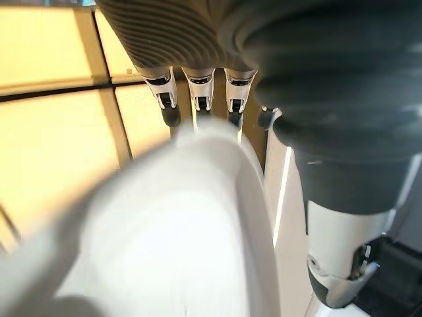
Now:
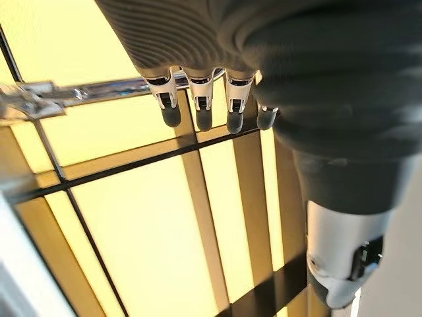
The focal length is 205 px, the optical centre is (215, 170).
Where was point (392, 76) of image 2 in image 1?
on the gripper
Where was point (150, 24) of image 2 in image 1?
on the gripper
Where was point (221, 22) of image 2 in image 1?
on the gripper
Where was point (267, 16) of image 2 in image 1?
on the gripper
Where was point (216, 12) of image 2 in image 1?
on the gripper
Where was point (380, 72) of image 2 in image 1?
on the gripper
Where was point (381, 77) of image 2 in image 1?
on the gripper
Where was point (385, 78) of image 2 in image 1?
on the gripper
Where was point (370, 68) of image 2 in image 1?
on the gripper
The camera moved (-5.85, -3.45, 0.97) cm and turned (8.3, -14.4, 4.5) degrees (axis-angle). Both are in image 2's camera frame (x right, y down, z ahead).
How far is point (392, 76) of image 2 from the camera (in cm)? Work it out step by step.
In image 1: it moves with the camera, so can't triangulate
Depth by eye: about 5.3 cm
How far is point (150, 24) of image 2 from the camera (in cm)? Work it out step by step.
In image 1: it moves with the camera, so can't triangulate
Depth by eye: about 7.0 cm
